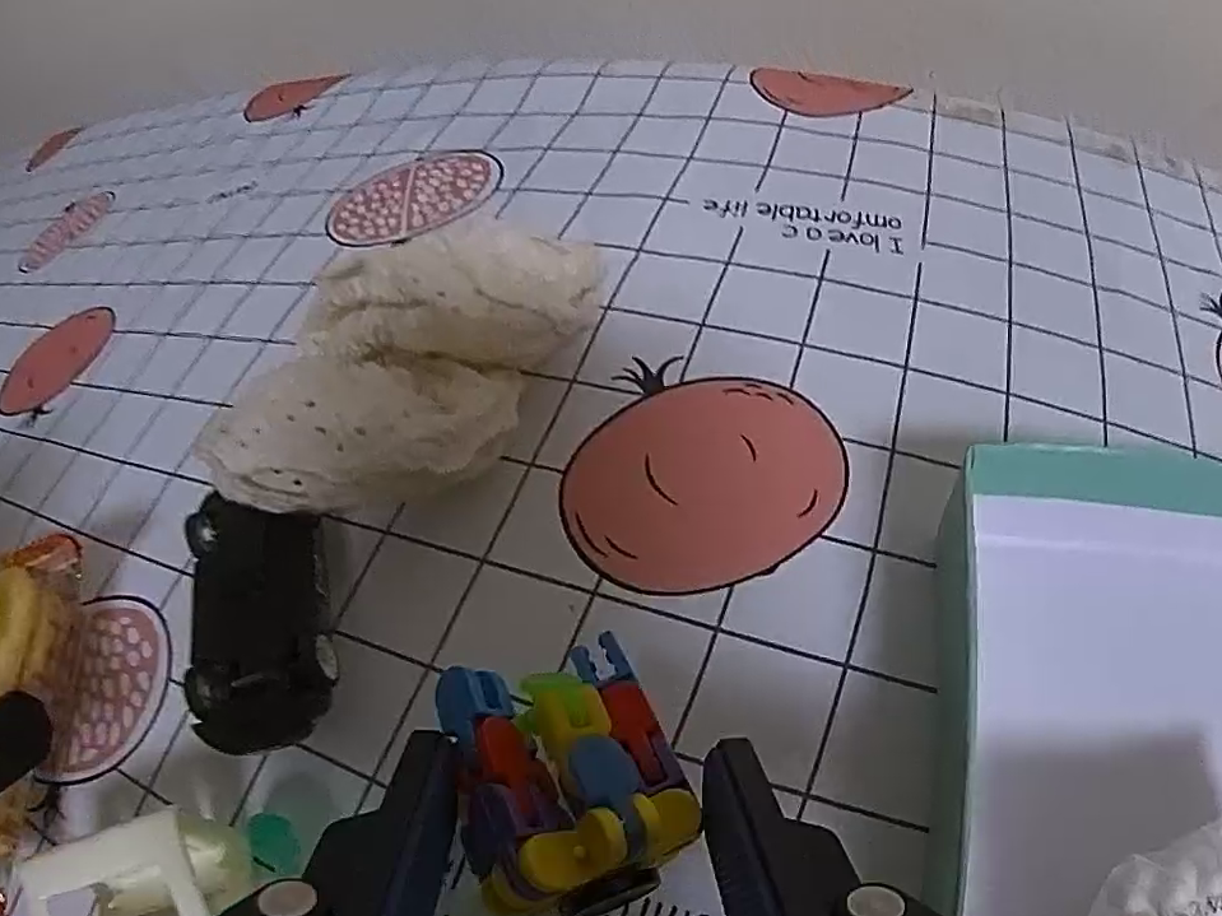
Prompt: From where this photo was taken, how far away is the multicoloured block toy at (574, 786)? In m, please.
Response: Its depth is about 0.109 metres.

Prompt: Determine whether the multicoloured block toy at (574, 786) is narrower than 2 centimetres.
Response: no

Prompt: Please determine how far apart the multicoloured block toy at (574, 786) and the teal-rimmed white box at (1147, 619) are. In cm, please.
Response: About 13.3 centimetres, straight-line.

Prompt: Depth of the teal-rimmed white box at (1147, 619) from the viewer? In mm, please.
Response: It's 140 millimetres away.

